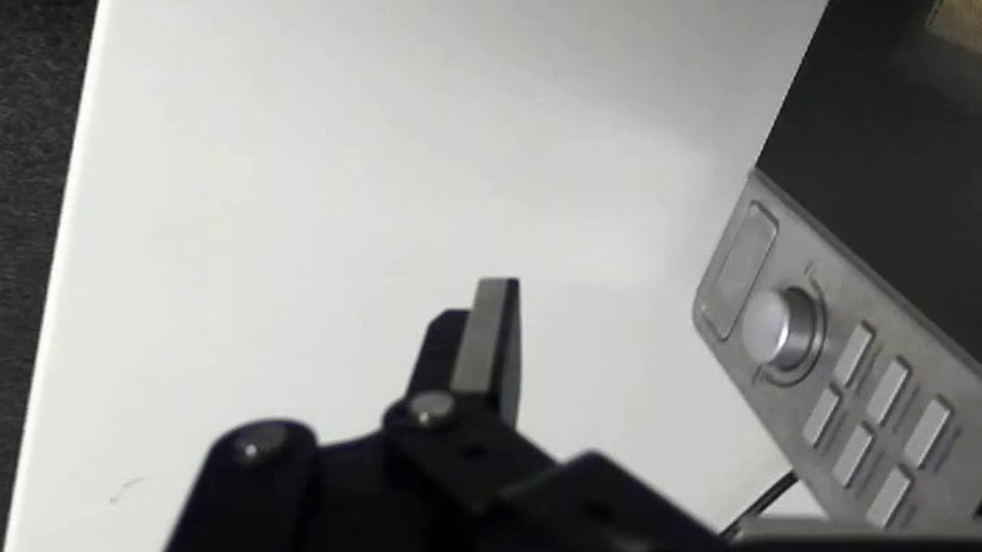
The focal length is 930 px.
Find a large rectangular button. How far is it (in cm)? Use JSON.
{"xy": [937, 413], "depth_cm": 29.0}
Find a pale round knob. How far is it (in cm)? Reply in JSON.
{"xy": [780, 318], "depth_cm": 35.6}
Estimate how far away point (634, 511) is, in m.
0.09
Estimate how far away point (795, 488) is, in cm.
52.2
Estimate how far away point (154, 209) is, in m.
0.37
